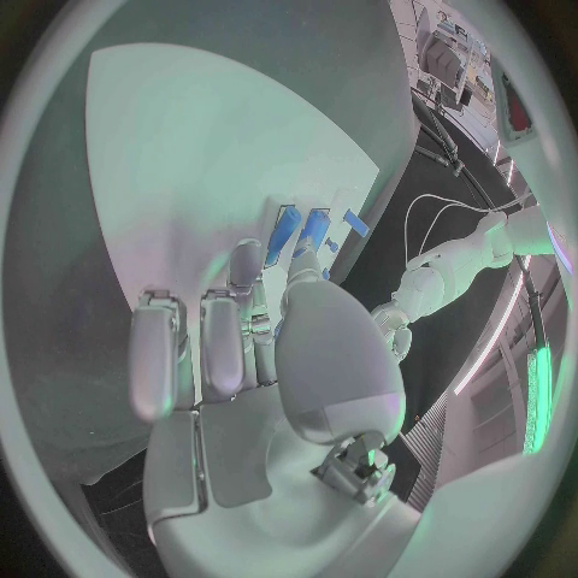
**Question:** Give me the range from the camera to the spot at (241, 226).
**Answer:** It's 117 millimetres away.

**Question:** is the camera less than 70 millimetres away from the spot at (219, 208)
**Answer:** No.

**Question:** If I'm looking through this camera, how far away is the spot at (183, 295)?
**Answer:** I'd estimate 111 millimetres.

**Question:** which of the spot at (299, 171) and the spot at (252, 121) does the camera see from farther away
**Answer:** I think the spot at (299, 171).

